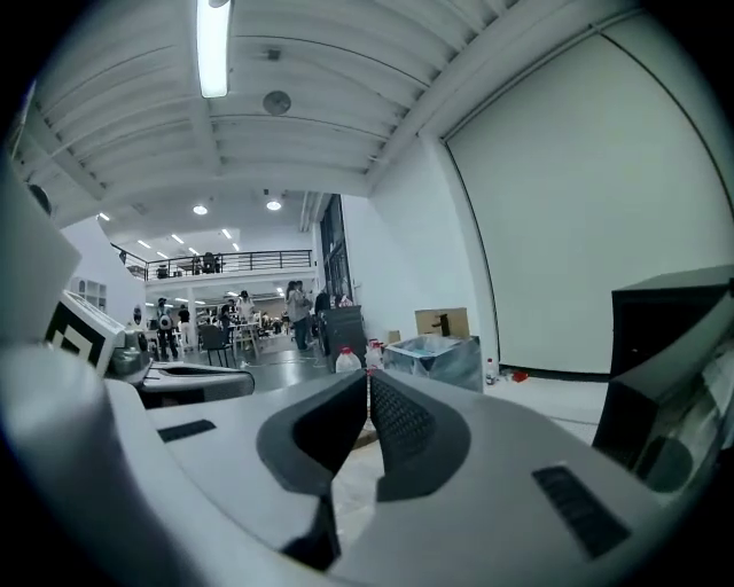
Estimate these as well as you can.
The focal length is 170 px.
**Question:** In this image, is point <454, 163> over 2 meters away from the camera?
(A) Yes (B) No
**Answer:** (B)

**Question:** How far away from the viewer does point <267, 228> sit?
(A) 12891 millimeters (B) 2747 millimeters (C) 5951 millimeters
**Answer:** (C)

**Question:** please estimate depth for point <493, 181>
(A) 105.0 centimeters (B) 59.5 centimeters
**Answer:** (A)

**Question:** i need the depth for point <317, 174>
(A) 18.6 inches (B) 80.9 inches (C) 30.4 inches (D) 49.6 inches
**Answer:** (B)

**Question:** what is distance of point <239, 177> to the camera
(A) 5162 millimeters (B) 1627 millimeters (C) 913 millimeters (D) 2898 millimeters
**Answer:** (B)

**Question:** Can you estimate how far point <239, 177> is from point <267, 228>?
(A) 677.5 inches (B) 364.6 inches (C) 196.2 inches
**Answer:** (C)

